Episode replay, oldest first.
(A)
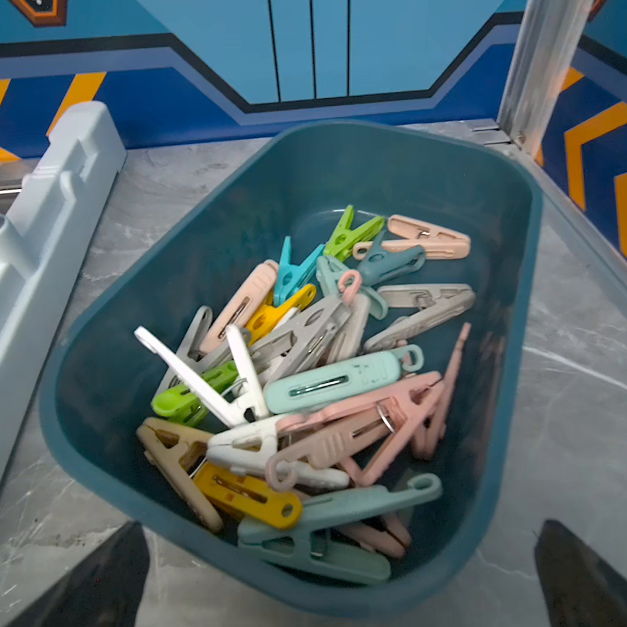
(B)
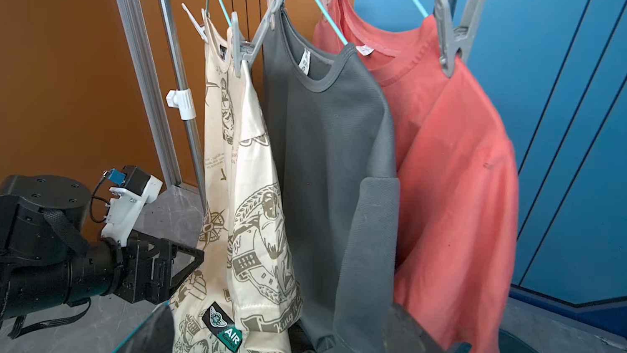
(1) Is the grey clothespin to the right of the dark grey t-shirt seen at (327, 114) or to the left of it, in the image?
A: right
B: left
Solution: A
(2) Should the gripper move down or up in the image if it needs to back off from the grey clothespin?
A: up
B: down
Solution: B
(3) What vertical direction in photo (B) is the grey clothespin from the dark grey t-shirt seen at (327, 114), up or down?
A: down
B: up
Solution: B
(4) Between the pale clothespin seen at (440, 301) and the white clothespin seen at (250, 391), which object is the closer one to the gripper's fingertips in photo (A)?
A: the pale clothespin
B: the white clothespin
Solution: B
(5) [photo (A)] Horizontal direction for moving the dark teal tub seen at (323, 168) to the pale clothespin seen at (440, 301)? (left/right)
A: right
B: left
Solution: A
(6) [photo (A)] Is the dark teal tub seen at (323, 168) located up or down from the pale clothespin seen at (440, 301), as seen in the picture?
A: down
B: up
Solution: B
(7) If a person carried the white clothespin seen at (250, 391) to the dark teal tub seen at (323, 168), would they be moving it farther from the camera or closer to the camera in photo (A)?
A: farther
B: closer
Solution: A
